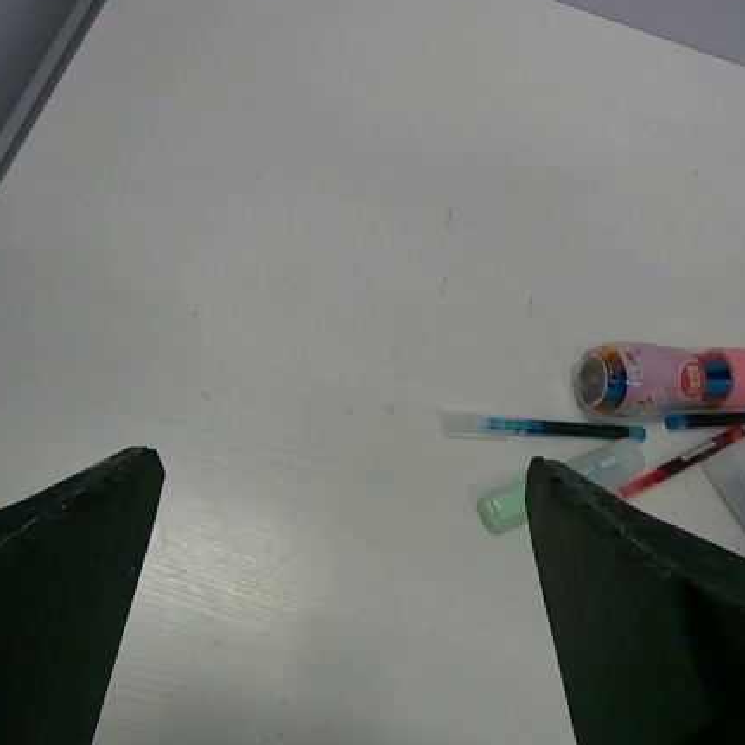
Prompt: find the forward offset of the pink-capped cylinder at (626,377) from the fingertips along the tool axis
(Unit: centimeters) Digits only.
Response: 19.3

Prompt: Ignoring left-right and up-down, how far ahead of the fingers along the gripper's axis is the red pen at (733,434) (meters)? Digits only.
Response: 0.195

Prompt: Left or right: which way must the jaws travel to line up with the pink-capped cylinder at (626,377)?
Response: right

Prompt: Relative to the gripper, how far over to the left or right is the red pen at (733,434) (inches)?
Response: right by 10.2

